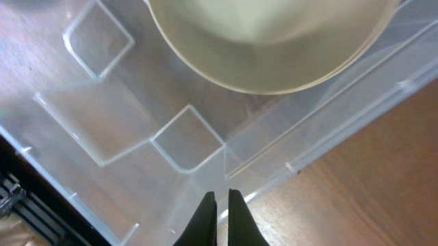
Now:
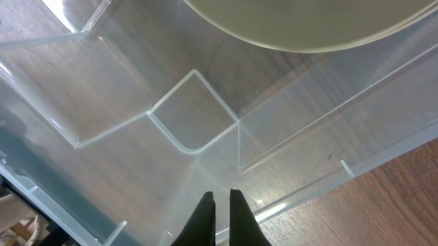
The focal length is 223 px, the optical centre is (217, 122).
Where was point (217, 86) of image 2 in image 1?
[207, 117]
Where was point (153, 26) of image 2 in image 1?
[157, 72]
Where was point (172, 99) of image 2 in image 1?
[171, 128]
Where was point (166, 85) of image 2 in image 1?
[166, 117]
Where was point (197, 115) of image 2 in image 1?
[191, 141]
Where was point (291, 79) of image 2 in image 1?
[264, 111]
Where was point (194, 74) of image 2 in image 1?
[189, 108]
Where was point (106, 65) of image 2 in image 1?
[117, 102]
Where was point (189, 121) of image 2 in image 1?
[185, 146]
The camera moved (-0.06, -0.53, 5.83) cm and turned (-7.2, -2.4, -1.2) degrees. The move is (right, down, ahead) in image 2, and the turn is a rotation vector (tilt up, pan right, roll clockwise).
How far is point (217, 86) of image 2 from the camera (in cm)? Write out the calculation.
Same point in image 1: (207, 117)
Lens distortion: small
With the camera's turn undone = (207, 117) rotated by (7.2, 2.4, 1.2) degrees = (217, 89)
Parallax in y = 89 - 86 = 3 px, too small to triangulate
Depth by eye: about 22.6 cm
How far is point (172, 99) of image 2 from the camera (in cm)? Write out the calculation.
Same point in image 1: (171, 128)
Lens distortion: small
With the camera's turn undone = (171, 128) rotated by (7.2, 2.4, 1.2) degrees = (181, 99)
Parallax in x = 181 - 172 = 9 px, too small to triangulate
Depth by eye: about 24.0 cm
